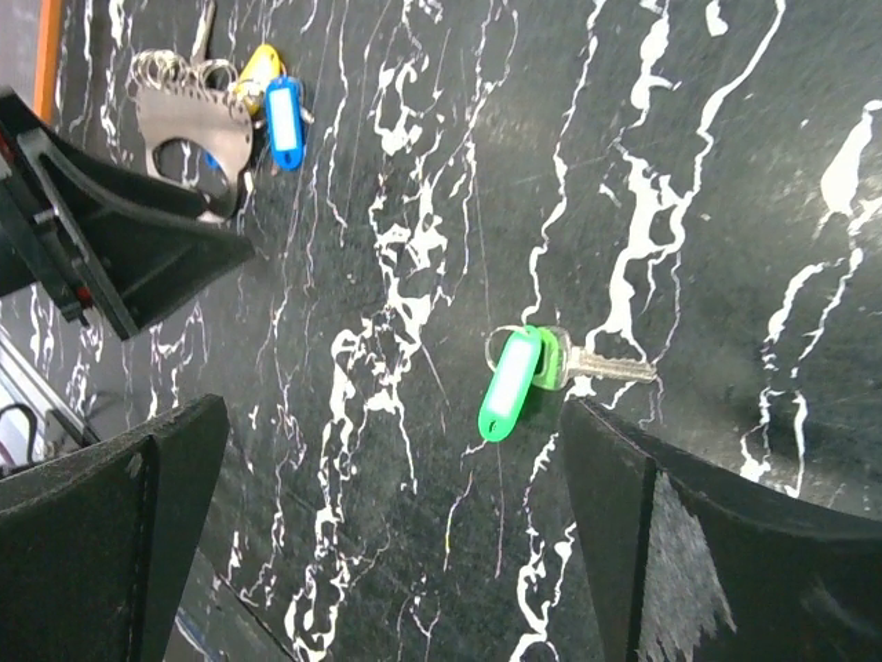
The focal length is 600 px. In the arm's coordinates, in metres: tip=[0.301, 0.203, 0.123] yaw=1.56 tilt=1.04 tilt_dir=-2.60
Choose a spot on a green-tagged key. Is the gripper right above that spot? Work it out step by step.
Green-tagged key: pixel (507, 389)
Going straight down, the gripper lands at: (583, 371)
Gap right in the picture ≈ -0.026 m
Gap up in the picture ≈ -0.007 m
Picture right, in the arm's axes = (cos(yaw), sin(yaw)) = (cos(1.56), sin(1.56)) = (0.011, 1.000)
Picture up, in the arm's axes = (-sin(yaw), cos(yaw)) = (-1.000, 0.011)
Move = gap right · picture right + gap up · picture up = -0.026 · (0.011, 1.000) + (-0.007) · (-1.000, 0.011) = (0.007, -0.026) m
Goal = tip + move = (0.301, 0.203) + (0.007, -0.026) = (0.308, 0.177) m
Length of the move = √(0.007² + (-0.026)²) = 0.027 m
Lined up (within 0.02 m)? 0.027 ≥ 0.02, so no
